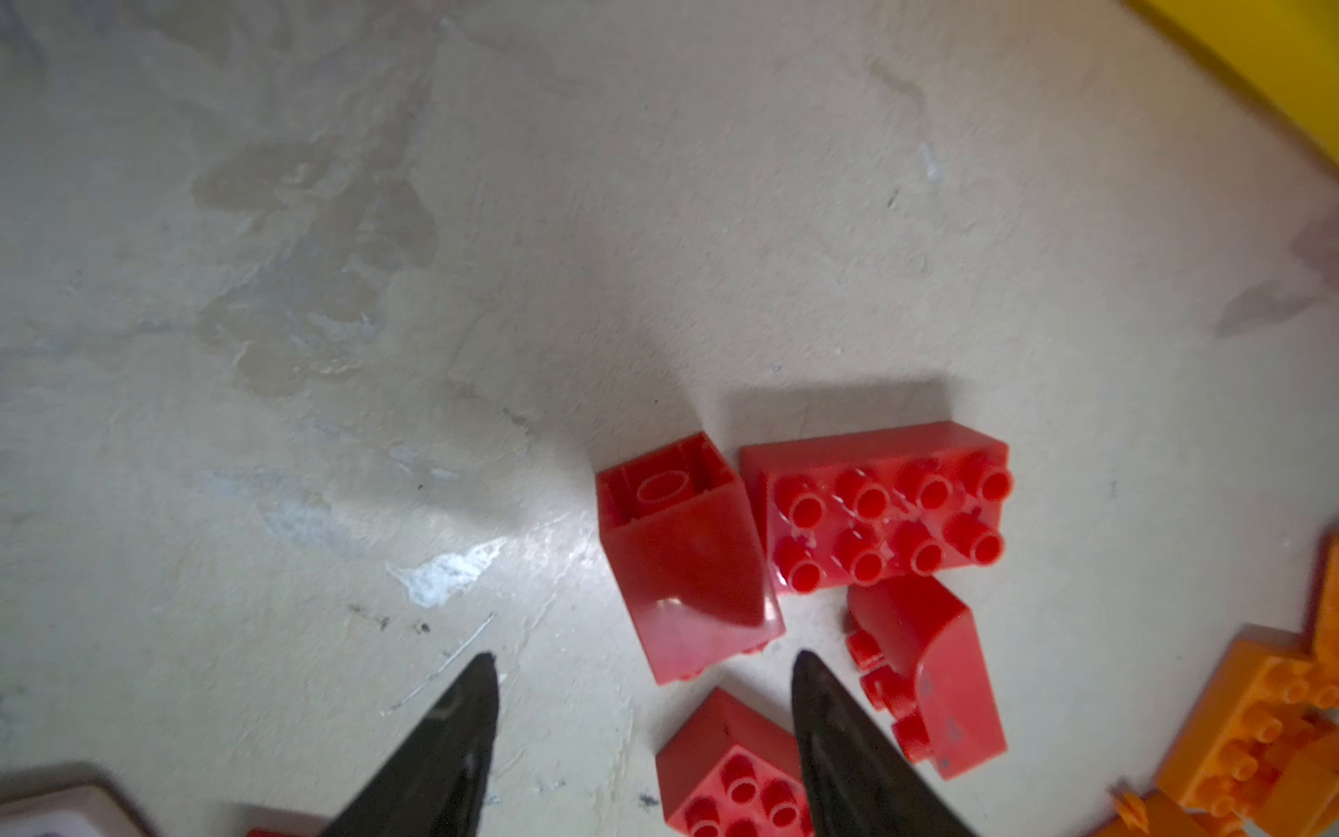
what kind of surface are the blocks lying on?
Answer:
they're on a worn greyish surface with scuffs and stained patches.
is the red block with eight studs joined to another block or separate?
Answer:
it's separate, just sitting next to the other red blocks.
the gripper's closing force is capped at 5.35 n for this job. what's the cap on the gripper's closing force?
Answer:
the closing force is capped at 5.35 n.
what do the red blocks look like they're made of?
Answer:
they look like they're made of shiny hard plastic.
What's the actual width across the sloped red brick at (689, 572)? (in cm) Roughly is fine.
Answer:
About 3 cm
